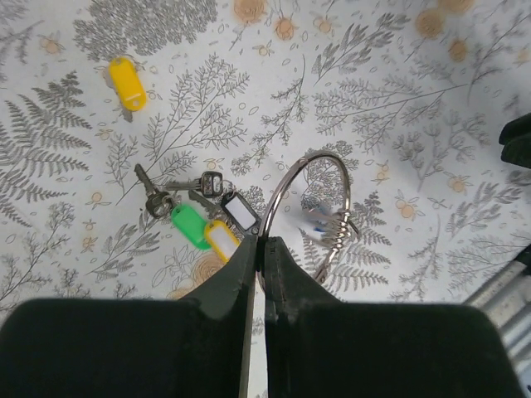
the yellow-tagged key at (x=122, y=72) real-world length:
0.049 metres
width of the green tag at (x=187, y=220) in scene:
0.022 metres
estimated depth of the green tag at (x=187, y=220):
0.294 metres
required jaw opening for the yellow-tagged key at (x=122, y=72):
0.022 metres
